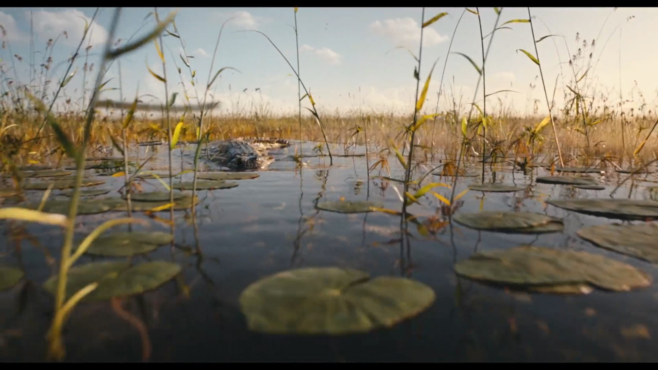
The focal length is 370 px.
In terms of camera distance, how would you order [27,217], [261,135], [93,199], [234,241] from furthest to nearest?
[261,135]
[93,199]
[234,241]
[27,217]

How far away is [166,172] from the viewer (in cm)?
359

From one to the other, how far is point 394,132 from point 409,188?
622 centimetres

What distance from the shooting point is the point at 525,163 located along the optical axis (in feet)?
11.4

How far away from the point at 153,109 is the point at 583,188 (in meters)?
2.89

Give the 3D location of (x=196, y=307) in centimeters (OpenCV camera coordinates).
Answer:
(-33, 30, 91)

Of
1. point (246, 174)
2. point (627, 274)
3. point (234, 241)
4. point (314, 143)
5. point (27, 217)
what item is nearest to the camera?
point (27, 217)

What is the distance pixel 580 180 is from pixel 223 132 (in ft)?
22.5

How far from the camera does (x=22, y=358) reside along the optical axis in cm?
71

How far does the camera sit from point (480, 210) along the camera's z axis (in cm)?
199

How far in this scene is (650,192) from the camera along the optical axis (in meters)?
2.58

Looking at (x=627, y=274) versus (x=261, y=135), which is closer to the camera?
(x=627, y=274)

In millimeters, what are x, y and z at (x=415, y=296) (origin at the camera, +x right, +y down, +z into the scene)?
(224, 288, 946)

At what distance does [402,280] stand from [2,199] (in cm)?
249

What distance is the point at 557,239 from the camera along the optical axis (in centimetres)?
147

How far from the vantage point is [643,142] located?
2666mm

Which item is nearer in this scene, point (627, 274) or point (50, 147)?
point (627, 274)

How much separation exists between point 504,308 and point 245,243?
0.90 metres

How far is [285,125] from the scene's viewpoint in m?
10.6

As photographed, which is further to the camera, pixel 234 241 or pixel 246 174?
pixel 246 174

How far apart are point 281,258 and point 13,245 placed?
998mm

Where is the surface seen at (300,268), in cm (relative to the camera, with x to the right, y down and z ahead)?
(-9, 26, 116)

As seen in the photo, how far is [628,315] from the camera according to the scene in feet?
2.89
